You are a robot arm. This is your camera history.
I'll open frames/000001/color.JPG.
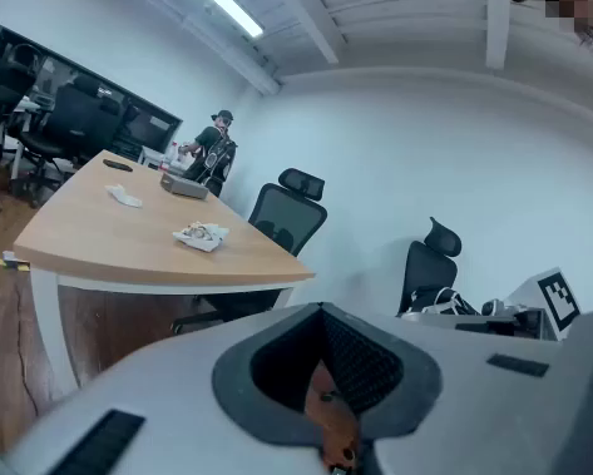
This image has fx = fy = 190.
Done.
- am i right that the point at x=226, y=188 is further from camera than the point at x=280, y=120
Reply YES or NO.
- YES
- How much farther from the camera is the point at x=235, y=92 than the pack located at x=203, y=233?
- 7.0 feet
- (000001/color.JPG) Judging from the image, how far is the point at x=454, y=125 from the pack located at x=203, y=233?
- 6.0 feet
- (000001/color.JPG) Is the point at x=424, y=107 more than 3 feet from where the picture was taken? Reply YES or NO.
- YES
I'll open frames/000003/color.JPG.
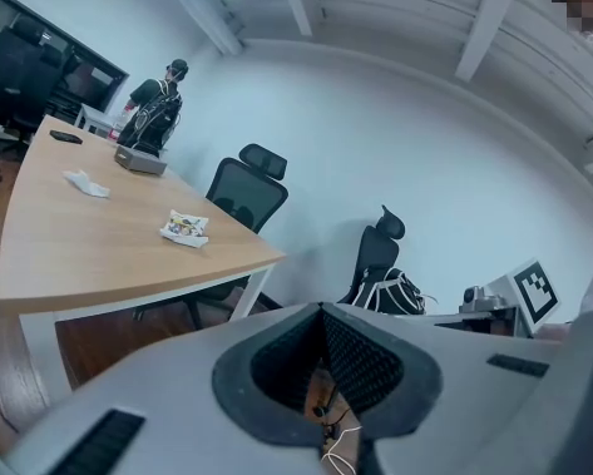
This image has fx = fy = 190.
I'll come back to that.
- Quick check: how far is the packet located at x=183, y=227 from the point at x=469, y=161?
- 6.5 feet
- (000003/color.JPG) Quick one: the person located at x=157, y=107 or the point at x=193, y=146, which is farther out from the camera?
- the point at x=193, y=146
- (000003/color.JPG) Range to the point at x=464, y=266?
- 4.0 feet
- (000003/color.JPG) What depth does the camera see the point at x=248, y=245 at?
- 2.3 feet
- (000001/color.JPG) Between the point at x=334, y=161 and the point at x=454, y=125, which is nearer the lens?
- the point at x=454, y=125
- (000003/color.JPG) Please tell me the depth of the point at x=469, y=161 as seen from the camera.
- 3.8 feet
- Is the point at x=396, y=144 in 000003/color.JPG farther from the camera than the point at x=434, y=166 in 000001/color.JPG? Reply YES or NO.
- YES
